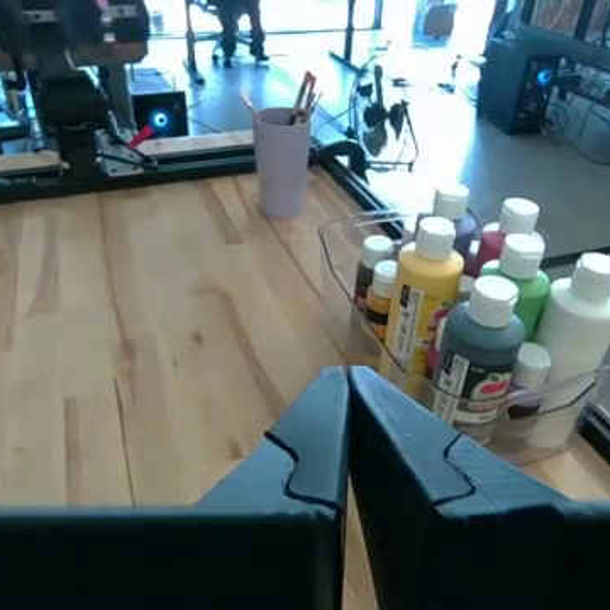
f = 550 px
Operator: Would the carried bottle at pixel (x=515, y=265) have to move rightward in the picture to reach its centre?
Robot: no
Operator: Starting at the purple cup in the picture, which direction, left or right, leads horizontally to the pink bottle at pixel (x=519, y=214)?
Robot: right
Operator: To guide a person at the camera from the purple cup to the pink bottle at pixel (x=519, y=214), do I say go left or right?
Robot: right
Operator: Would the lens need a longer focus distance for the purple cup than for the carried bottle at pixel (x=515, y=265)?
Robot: yes
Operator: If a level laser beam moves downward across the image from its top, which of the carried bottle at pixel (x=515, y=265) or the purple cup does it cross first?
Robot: the purple cup
